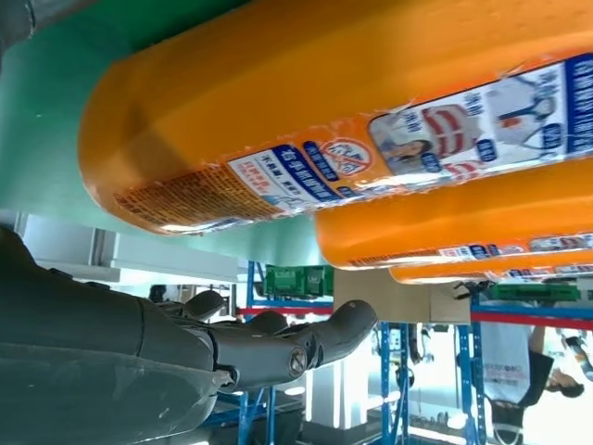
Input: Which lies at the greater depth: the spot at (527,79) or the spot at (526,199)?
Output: spot at (526,199)
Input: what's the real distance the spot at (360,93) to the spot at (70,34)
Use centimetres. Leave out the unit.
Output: 13.6
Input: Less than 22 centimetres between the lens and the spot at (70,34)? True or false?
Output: true
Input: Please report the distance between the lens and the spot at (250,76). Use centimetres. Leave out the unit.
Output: 12.7
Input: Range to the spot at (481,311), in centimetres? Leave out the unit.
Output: 236.1
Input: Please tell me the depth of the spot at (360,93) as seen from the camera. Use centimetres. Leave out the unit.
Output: 11.6
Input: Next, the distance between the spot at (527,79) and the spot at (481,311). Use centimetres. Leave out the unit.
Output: 252.8
